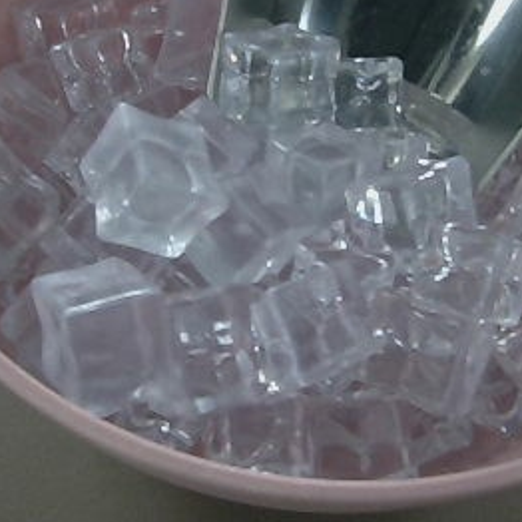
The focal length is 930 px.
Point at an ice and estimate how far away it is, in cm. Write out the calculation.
Location: (277, 72)
Edge pixels: (219, 71), (332, 80)
Apparent size = sqrt((332 - 219)^2 + (80 - 71)^2) = 113 px
Real size: about 2.9 cm
Depth = focal length * real size / apparent size = 930 * 2.9 / 113 = 23.9 cm
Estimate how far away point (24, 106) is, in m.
0.24
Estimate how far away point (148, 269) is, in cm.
21.4
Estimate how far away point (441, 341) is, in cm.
21.1
